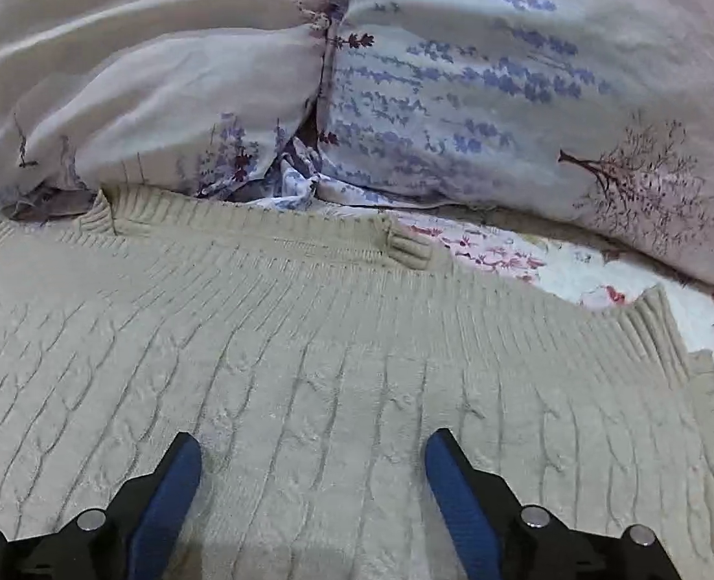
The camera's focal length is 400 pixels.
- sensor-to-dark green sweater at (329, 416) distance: No dark green sweater in this image
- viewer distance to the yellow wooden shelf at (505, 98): No yellow wooden shelf visible
- camera range to pixel (143, 114): 18.5 centimetres
- the sweater at (251, 338)–pixel (223, 323) distance: 1.4 centimetres
